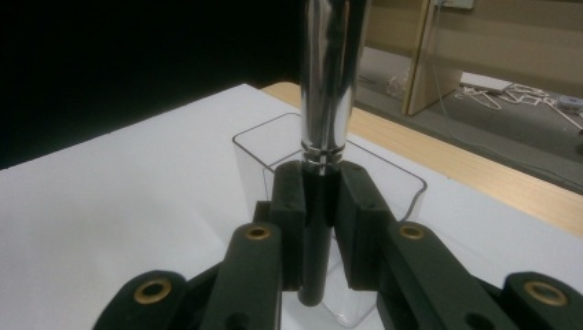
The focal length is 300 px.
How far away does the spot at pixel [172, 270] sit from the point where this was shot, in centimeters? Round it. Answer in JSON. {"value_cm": 26}
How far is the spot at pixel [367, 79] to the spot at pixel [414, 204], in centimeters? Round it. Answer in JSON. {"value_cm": 227}
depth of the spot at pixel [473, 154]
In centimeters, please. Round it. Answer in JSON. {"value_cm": 40}
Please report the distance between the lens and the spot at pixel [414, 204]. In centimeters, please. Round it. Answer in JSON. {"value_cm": 17}
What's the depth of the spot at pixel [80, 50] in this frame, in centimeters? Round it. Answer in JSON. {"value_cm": 41}
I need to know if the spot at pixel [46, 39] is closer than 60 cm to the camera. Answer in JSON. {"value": true}
